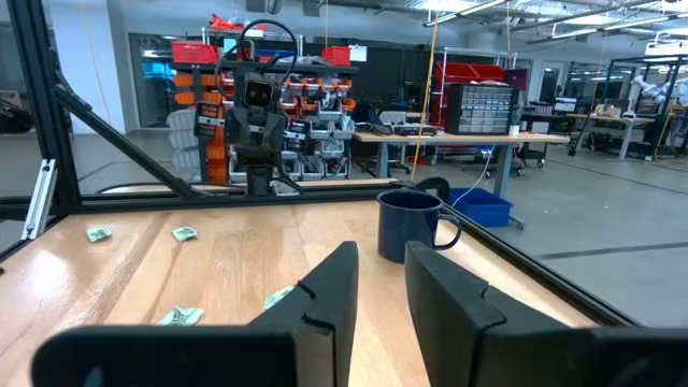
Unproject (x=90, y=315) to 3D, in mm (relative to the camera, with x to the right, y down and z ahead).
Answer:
(-281, 131, 375)

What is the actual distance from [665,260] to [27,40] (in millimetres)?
3432

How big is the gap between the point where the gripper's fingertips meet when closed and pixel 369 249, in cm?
45.9

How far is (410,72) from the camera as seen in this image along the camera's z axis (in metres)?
4.497

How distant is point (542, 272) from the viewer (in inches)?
19.18

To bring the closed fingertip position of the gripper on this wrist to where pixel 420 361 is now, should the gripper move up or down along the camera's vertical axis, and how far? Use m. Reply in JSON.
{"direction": "down", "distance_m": 0.140}

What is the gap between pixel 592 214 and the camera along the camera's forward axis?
332.1cm

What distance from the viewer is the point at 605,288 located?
2050 mm

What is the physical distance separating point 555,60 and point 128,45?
6.356 meters

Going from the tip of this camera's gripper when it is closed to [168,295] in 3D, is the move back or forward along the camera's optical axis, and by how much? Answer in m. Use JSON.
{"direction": "forward", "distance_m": 0.309}

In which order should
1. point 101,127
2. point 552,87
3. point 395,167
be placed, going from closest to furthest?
point 101,127 < point 395,167 < point 552,87

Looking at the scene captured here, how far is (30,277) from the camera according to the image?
443 millimetres

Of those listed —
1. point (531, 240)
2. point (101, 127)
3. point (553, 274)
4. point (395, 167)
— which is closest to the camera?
point (553, 274)

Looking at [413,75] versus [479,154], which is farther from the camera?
[479,154]

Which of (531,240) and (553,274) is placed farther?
(531,240)

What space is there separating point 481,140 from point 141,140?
4.275m

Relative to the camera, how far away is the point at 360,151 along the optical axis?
3.913m

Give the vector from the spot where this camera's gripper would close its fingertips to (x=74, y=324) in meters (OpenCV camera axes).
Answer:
(-0.298, 0.117, 0.252)

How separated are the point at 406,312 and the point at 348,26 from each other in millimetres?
5283

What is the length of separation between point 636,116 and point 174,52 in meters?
6.190

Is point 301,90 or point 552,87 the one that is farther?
point 552,87

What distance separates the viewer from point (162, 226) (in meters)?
0.623

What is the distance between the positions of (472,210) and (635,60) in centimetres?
458.1

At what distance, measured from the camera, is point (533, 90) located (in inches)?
211.18

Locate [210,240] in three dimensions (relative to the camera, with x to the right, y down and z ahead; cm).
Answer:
(-22.6, 7.4, 57.1)

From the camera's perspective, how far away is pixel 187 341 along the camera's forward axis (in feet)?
0.112

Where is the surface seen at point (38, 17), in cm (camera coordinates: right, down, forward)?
(-50.9, -29.3, 56.6)
